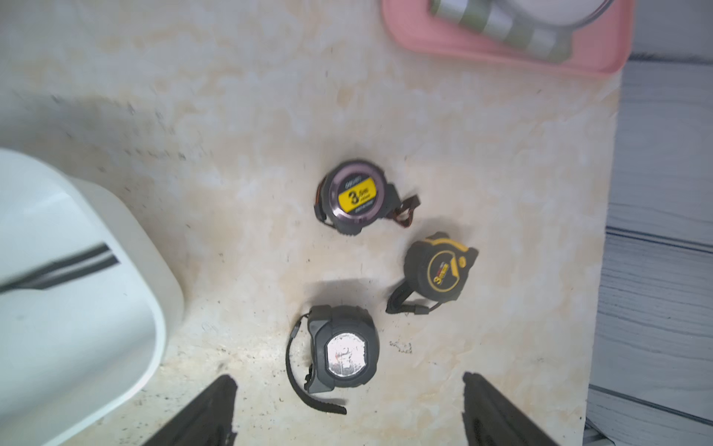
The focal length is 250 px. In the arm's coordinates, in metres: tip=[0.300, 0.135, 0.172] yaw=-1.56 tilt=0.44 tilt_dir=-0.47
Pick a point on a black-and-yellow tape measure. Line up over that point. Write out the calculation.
Black-and-yellow tape measure: pixel (439, 266)
Where the gripper would land: (319, 277)
Offset right in the image ≈ 0.112 m
Offset up in the image ≈ 0.013 m
Image right, in the arm's axes = (cos(yaw), sin(yaw)) = (cos(-1.56), sin(-1.56)) = (0.011, -1.000)
Image up, in the arm's axes = (-sin(yaw), cos(yaw)) = (1.000, 0.011)
Move = offset right × image right + offset up × image up = 0.112 × (0.011, -1.000) + 0.013 × (1.000, 0.011) = (0.014, -0.112) m
New position = tip + move = (0.300, 0.135) + (0.014, -0.112) = (0.314, 0.023) m
Length of the move = √(0.014² + (-0.112)²) = 0.113 m
Lined up before the move (within 0.02 m)? 0.113 ≥ 0.02, so no
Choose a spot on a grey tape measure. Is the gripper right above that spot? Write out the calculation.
Grey tape measure: pixel (344, 349)
Where the gripper would land: (319, 277)
Offset right in the image ≈ 0.017 m
Offset up in the image ≈ -0.050 m
Image right, in the arm's axes = (cos(yaw), sin(yaw)) = (cos(-1.56), sin(-1.56)) = (0.011, -1.000)
Image up, in the arm's axes = (-sin(yaw), cos(yaw)) = (1.000, 0.011)
Move = offset right × image right + offset up × image up = 0.017 × (0.011, -1.000) + (-0.050) × (1.000, 0.011) = (-0.050, -0.018) m
New position = tip + move = (0.300, 0.135) + (-0.050, -0.018) = (0.250, 0.117) m
Length of the move = √((-0.050)² + (-0.018)²) = 0.053 m
Lined up (within 0.02 m)? 0.053 ≥ 0.02, so no
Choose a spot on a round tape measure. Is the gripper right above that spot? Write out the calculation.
Round tape measure: pixel (352, 197)
Where the gripper would land: (319, 277)
Offset right in the image ≈ 0.025 m
Offset up in the image ≈ 0.073 m
Image right, in the arm's axes = (cos(yaw), sin(yaw)) = (cos(-1.56), sin(-1.56)) = (0.011, -1.000)
Image up, in the arm's axes = (-sin(yaw), cos(yaw)) = (1.000, 0.011)
Move = offset right × image right + offset up × image up = 0.025 × (0.011, -1.000) + 0.073 × (1.000, 0.011) = (0.073, -0.024) m
New position = tip + move = (0.300, 0.135) + (0.073, -0.024) = (0.373, 0.111) m
Length of the move = √(0.073² + (-0.024)²) = 0.077 m
Lined up (within 0.02 m)? 0.077 ≥ 0.02, so no
